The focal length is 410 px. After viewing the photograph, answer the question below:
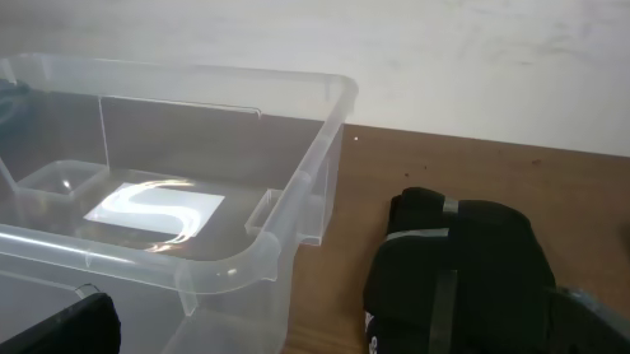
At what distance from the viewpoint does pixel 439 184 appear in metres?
0.485

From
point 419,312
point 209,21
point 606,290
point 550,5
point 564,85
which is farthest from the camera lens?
point 209,21

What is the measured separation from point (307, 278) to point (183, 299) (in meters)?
0.180

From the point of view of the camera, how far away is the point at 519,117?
1.855 feet

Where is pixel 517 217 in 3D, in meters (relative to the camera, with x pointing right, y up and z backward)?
(0.178, -0.035, -0.362)

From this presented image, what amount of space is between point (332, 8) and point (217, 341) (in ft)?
1.576

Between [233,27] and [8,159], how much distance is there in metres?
0.340

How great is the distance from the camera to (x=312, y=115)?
0.400 m

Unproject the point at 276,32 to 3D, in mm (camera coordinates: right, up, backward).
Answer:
(-56, 212, -599)

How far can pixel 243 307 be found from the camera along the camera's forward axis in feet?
0.657

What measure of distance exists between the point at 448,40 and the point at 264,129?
290 millimetres

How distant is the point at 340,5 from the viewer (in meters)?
0.557

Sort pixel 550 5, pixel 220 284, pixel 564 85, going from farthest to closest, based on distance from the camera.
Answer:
pixel 564 85, pixel 550 5, pixel 220 284

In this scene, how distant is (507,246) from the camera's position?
1.032 feet

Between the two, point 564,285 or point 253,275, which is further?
point 564,285

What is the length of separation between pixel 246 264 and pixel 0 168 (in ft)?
1.344

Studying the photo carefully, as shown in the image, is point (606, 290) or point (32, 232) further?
point (606, 290)

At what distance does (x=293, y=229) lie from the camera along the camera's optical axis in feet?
0.693

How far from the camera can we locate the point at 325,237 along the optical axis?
0.398 metres

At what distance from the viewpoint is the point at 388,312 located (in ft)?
0.872

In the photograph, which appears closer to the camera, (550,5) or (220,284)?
(220,284)

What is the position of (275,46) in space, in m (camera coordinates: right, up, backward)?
(-0.059, 0.195, -0.611)

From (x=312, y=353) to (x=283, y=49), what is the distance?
451mm
